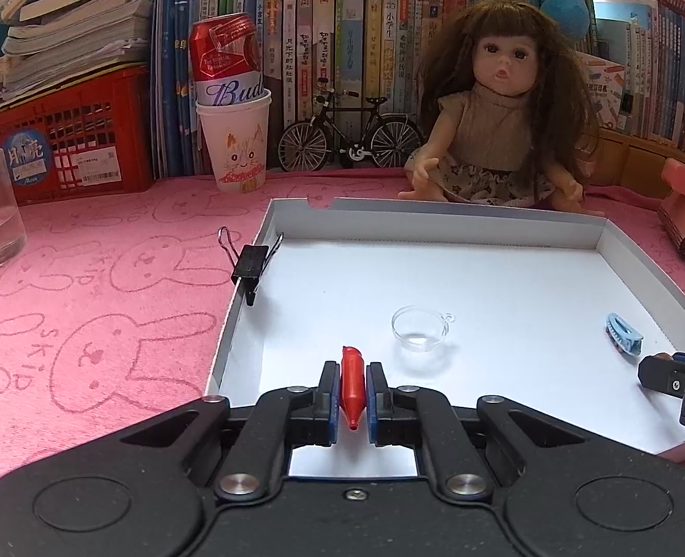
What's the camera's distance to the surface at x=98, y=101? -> Its depth is about 13.3 in.
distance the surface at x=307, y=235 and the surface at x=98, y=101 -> Straight line: 11.8 in.
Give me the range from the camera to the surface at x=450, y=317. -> The depth is 9.1 in.
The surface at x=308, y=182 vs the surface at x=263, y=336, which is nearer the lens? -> The surface at x=263, y=336 is nearer the lens.
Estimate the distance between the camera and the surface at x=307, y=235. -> Somewhere near 11.8 in.
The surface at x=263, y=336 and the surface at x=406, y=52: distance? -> About 14.5 in, straight-line.
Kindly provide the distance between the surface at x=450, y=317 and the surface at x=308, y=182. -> 9.5 in
